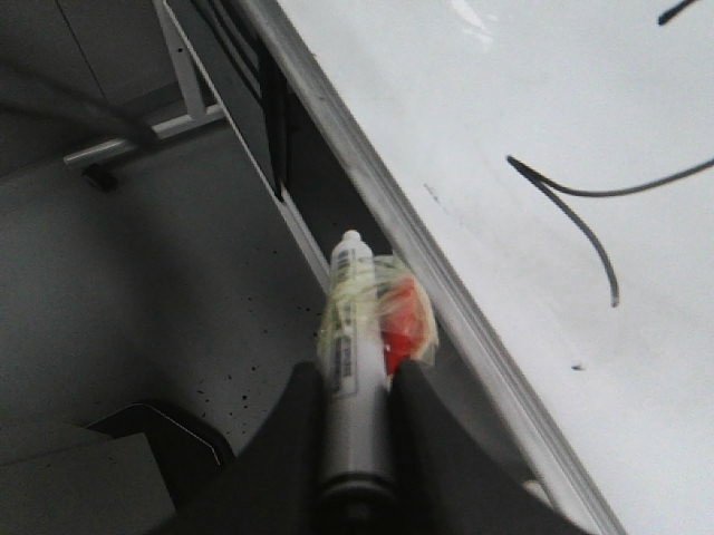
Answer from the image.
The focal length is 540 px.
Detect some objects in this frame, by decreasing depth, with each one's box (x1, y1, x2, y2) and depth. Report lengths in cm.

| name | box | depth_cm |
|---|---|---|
| black cable | [506, 156, 620, 308] | 23.1 |
| black cable | [521, 158, 714, 197] | 19.7 |
| clear plastic bag | [318, 255, 438, 376] | 13.9 |

